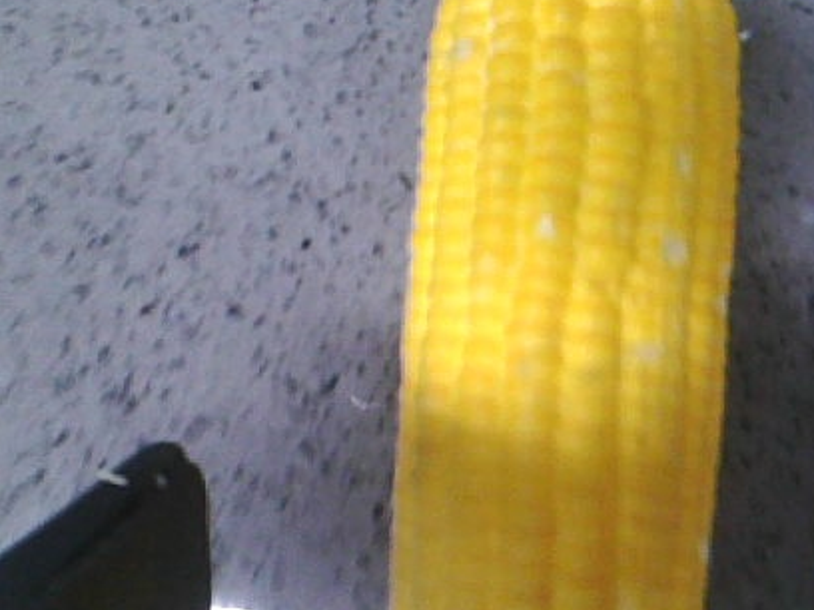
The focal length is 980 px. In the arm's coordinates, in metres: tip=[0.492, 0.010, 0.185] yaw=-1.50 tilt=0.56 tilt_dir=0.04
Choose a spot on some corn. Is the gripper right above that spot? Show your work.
Corn: at (573, 240)
Spot straight below the gripper: (525, 500)
Error right in the image ~ 0.007 m
Error up in the image ~ 0.034 m
Image right, in the arm's axes = (cos(yaw), sin(yaw)) = (cos(-1.50), sin(-1.50)) = (0.071, -0.997)
Image up, in the arm's axes = (-sin(yaw), cos(yaw)) = (0.997, 0.071)
Move = error right * image right + error up * image up = 0.007 * (0.071, -0.997) + 0.034 * (0.997, 0.071) = (0.034, -0.005) m
Goal = tip + move = (0.492, 0.010) + (0.034, -0.005) = (0.526, 0.005) m
Length of the move = sqrt(0.034**2 + (-0.005)**2) = 0.034 m
Lined up (within 0.02 m)? 0.034 >= 0.02, so no
